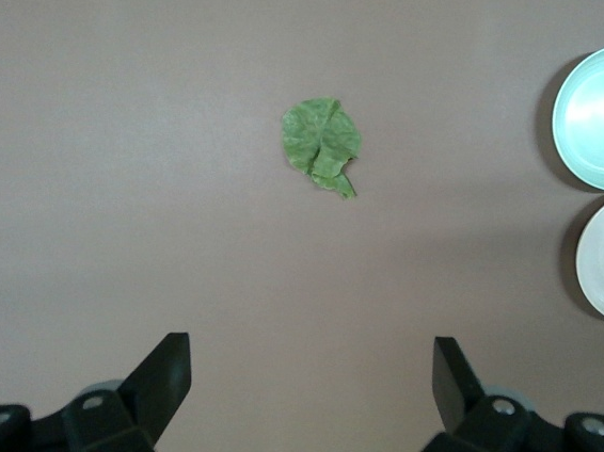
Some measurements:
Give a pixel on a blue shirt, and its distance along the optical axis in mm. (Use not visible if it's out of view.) not visible
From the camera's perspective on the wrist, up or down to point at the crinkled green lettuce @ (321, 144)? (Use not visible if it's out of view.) up
